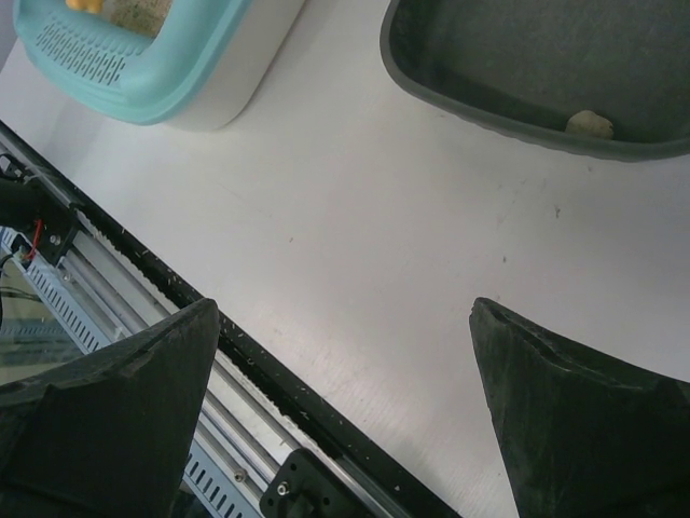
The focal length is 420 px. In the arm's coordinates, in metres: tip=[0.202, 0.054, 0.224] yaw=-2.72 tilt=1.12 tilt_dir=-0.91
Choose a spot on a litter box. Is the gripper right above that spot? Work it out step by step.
Litter box: pixel (190, 78)
Where the gripper would land: (459, 319)
Gap right in the picture ≈ -0.201 m
Gap up in the picture ≈ 0.209 m
Picture right, in the arm's axes = (cos(yaw), sin(yaw)) = (cos(-2.72), sin(-2.72)) = (-0.912, -0.409)
Picture up, in the arm's axes = (-sin(yaw), cos(yaw)) = (0.409, -0.912)
Move = gap right * picture right + gap up * picture up = -0.201 * (-0.912, -0.409) + 0.209 * (0.409, -0.912) = (0.269, -0.108) m
Goal = tip + move = (0.202, 0.054) + (0.269, -0.108) = (0.471, -0.054) m
Length of the move = sqrt(0.269^2 + (-0.108)^2) = 0.290 m
Lined up (within 0.02 m)? 0.290 >= 0.02, so no
